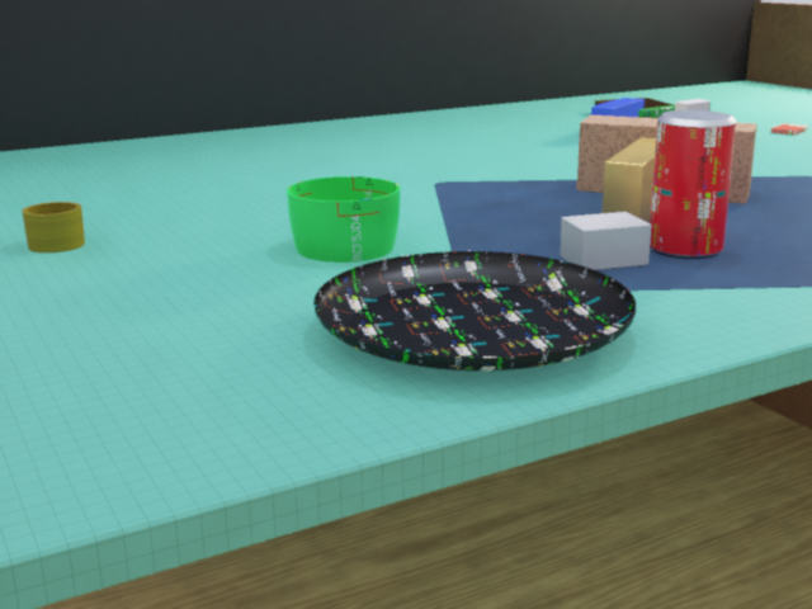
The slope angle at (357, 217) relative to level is 88°.
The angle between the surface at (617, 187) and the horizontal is 90°.
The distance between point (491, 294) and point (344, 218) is 0.162 meters.
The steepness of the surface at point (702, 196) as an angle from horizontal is 90°.
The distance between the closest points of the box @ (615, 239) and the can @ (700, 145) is 0.021 meters.
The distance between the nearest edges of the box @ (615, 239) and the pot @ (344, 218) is 0.145 meters.
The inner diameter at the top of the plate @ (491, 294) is 0.226 meters.
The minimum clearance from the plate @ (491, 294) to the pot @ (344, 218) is 0.071 meters.
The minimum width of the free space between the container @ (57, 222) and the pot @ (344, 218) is 0.196 meters.
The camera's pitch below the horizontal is 20°.
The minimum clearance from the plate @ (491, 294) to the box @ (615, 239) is 0.052 meters.
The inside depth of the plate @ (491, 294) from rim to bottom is 0.019 meters.
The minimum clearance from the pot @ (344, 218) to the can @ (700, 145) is 0.225 meters.
